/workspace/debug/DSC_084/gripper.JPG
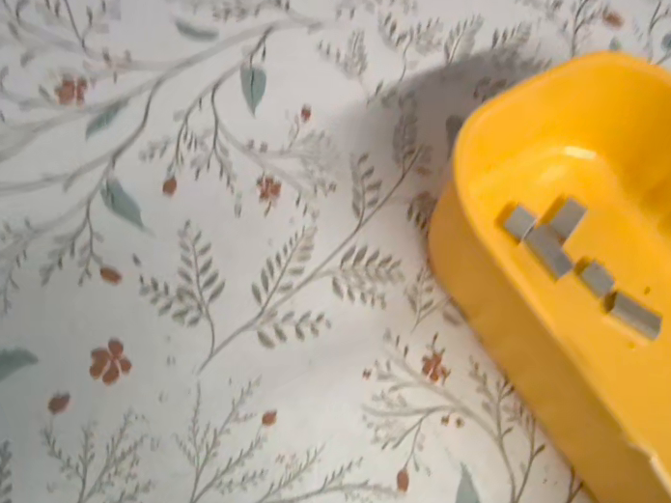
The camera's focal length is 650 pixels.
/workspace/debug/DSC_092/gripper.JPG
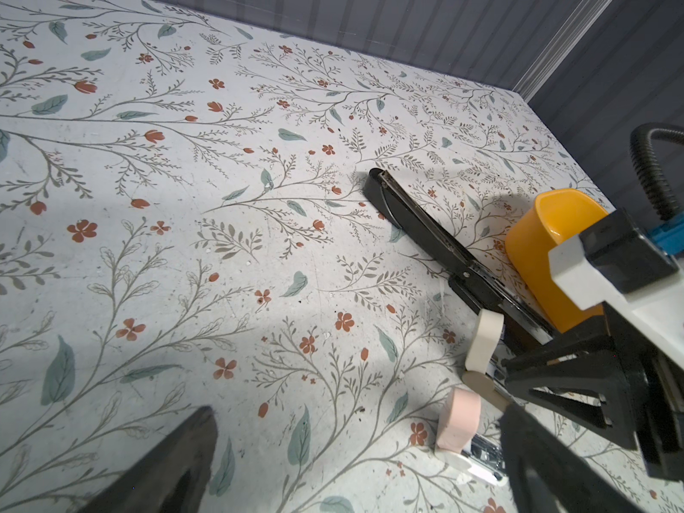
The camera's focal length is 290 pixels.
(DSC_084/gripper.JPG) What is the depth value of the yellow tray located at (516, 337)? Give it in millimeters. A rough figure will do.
Close to 278 mm.
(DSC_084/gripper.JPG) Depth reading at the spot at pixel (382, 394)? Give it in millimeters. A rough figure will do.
Looks like 291 mm.
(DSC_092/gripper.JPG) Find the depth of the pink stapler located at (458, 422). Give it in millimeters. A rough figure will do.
161 mm, roughly.
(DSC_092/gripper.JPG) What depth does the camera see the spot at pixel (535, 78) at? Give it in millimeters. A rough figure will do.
It's about 712 mm away.
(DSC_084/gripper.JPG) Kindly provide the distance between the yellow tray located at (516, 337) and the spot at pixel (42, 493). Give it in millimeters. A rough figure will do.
Just about 194 mm.
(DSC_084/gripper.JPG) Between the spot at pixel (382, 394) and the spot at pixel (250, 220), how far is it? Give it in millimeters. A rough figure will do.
Close to 98 mm.
